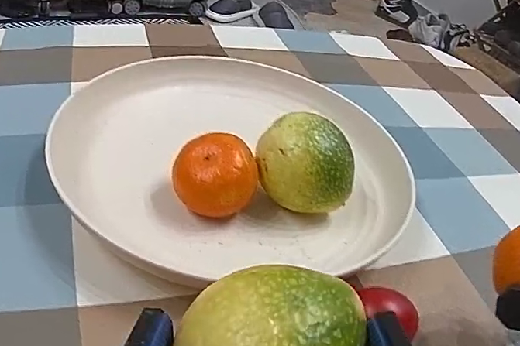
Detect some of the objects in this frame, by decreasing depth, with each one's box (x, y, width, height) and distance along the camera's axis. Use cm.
1. white plate: [46, 57, 369, 226], 26.0 cm
2. red fruit: [358, 286, 61, 54], 18.4 cm

